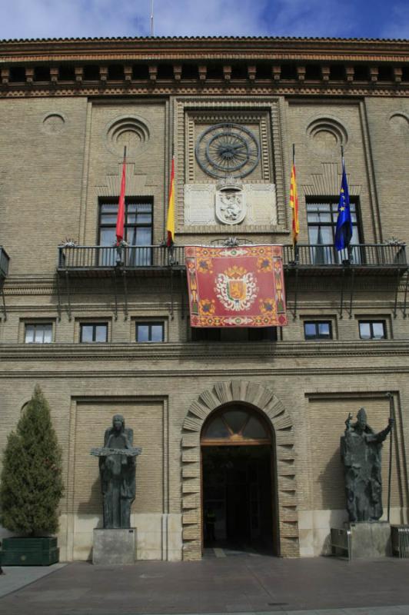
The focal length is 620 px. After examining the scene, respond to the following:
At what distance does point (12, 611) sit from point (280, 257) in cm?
1306

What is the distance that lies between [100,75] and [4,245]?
731 cm

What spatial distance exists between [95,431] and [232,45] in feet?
47.4

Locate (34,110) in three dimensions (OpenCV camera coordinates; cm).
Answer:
(-629, -729, 2273)

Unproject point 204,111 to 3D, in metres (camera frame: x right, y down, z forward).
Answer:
(-0.01, -7.21, 22.67)

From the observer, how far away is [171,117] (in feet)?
73.7

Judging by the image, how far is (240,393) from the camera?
1908 cm

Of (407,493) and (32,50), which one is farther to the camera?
(32,50)

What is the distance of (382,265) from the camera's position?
1991 centimetres

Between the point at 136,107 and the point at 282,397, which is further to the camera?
the point at 136,107

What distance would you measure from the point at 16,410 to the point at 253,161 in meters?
11.8

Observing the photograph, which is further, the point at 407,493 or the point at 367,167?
the point at 367,167

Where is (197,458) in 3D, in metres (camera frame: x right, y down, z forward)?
(-0.20, 4.56, 18.56)

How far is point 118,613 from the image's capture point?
10266 millimetres

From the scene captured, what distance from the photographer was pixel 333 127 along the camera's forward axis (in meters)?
22.9

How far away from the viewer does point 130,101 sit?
75.2 feet

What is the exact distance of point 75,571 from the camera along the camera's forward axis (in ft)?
51.6

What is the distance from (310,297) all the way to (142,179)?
23.9ft

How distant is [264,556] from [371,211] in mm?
12038

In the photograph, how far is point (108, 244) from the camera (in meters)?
21.6

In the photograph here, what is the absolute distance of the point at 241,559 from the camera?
1767cm
